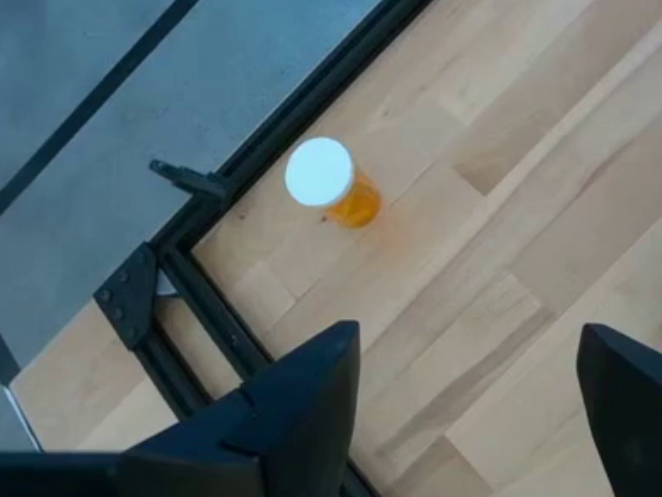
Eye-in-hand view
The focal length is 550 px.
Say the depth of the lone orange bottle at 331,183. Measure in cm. ~35.1 centimeters.
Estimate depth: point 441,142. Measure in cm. ~39.8 centimeters.
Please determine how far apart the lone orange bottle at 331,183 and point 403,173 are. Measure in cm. ~7.6 centimeters.
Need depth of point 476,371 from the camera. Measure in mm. ~352 millimeters.
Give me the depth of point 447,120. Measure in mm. ~399 millimeters.
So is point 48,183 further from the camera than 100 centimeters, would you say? Yes.
